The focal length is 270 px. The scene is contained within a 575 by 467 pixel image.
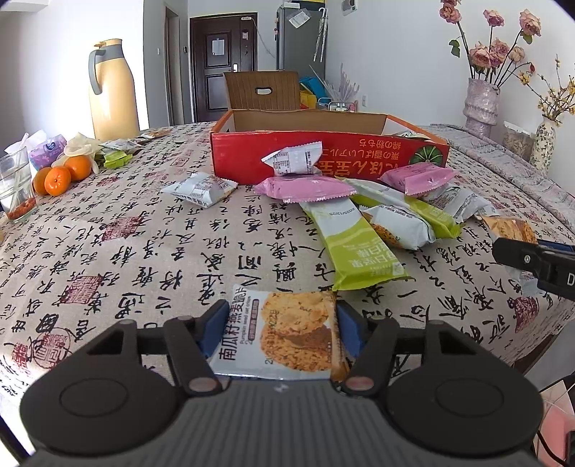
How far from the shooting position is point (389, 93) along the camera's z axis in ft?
4.848

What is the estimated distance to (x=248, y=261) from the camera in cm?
20.9

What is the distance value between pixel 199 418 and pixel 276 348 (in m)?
0.074

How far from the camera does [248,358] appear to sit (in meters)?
0.113

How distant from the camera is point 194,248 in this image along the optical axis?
8.69 inches

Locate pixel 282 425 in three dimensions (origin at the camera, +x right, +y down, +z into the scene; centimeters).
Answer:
(0.0, 3.8, 4.6)

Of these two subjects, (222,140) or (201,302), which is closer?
(201,302)

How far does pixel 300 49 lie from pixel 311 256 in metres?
3.198

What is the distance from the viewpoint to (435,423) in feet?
0.132

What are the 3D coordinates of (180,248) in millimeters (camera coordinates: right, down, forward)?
(-88, 7, 220)

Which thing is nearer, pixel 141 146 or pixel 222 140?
pixel 222 140

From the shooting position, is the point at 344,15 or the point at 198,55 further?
the point at 198,55

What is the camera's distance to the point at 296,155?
264 millimetres

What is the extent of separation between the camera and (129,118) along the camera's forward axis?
1.924 ft

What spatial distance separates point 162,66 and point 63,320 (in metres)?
3.559

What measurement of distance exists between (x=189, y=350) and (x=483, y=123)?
100.5 cm

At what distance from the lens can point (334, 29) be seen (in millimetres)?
2159

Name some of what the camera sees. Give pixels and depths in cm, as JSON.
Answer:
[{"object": "oat-crisp packet", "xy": [288, 334], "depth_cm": 12.3}, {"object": "bench", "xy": [144, 252], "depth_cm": 21.5}]
